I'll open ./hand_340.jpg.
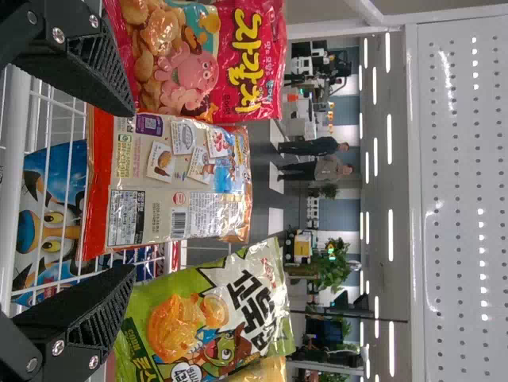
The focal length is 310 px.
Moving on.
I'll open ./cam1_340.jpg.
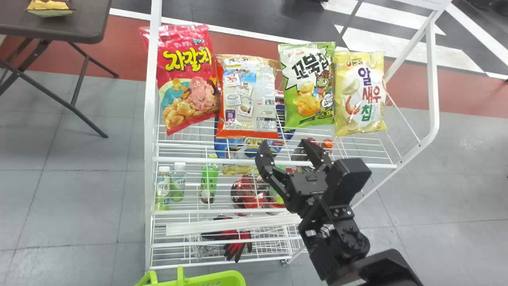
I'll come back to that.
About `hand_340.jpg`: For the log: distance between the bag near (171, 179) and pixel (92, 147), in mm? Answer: 85
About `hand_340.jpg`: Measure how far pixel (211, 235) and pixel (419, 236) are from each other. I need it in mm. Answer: 269
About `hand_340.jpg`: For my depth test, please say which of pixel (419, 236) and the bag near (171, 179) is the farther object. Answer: pixel (419, 236)
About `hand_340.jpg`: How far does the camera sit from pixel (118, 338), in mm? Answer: 359
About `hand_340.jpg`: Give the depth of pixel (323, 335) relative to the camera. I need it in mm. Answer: 6885
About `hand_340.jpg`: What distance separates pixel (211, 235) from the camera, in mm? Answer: 394
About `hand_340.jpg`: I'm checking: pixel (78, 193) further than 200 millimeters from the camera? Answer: yep
